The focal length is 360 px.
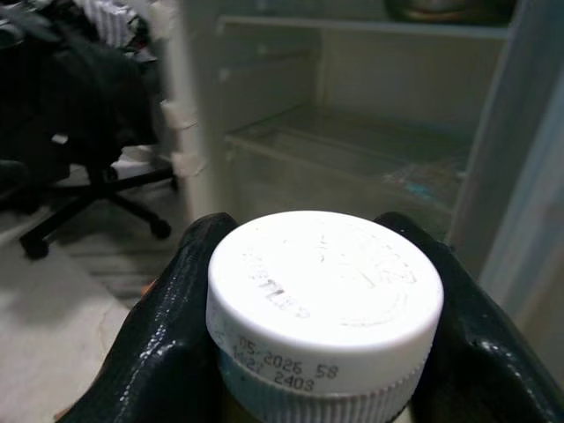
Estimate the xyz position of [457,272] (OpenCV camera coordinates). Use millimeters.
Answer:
(33, 12, 66)

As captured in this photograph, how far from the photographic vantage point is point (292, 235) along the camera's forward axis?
0.068m

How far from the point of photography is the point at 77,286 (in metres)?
0.988

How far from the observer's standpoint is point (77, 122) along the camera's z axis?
85.2 centimetres

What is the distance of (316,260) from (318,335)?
0.047 ft

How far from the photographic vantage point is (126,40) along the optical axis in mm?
1037

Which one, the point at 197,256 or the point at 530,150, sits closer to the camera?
the point at 197,256

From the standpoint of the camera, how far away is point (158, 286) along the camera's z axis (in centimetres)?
6.4

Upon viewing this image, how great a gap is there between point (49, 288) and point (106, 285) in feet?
0.509

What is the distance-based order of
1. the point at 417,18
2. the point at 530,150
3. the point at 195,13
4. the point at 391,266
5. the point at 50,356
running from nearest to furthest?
the point at 391,266
the point at 530,150
the point at 417,18
the point at 195,13
the point at 50,356

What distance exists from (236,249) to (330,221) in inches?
0.81

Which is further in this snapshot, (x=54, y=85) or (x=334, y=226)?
(x=54, y=85)

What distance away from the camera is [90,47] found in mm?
857

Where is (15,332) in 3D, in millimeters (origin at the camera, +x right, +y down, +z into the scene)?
(-655, 307, 869)

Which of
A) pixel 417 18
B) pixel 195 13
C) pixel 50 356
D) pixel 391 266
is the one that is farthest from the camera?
pixel 50 356

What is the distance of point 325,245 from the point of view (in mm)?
66

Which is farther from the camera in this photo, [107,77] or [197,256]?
[107,77]

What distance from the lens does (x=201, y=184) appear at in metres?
0.579

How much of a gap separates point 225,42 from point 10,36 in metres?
0.612

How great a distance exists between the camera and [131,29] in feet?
3.411

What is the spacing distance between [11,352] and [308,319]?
1.057 metres

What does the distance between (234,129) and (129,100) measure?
464 mm

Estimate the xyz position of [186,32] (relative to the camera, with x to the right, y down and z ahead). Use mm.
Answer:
(-128, -236, 474)
